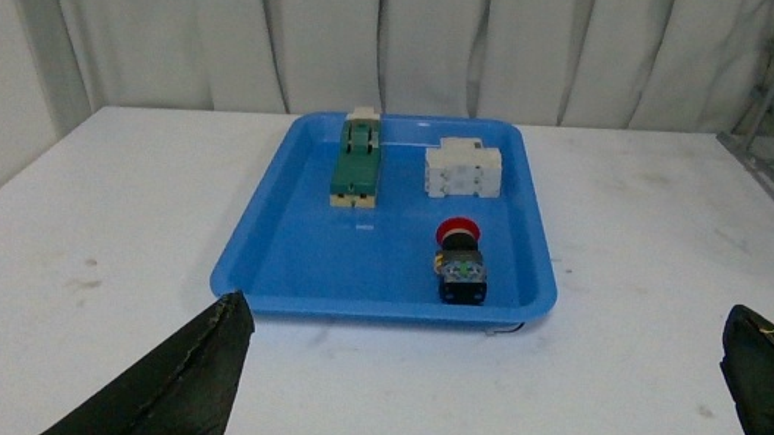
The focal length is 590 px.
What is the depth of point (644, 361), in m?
0.427
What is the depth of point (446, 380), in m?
0.407
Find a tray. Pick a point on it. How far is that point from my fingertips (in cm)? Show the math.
Where the fingertips would meet: pixel (476, 300), depth: about 10.2 cm
Tray: pixel (302, 257), depth: about 51.3 cm
Ahead = object depth - fingertip depth = 51.3 - 10.2 = 41.1 cm
Right of the fingertips: about -11.6 cm
Down from the fingertips: about 4.9 cm
Total distance = sqrt(ahead^2 + right^2 + down^2) = sqrt(41.1^2 + (-11.6)^2 + 4.9^2) = 43.0 cm
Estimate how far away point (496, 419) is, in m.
0.380
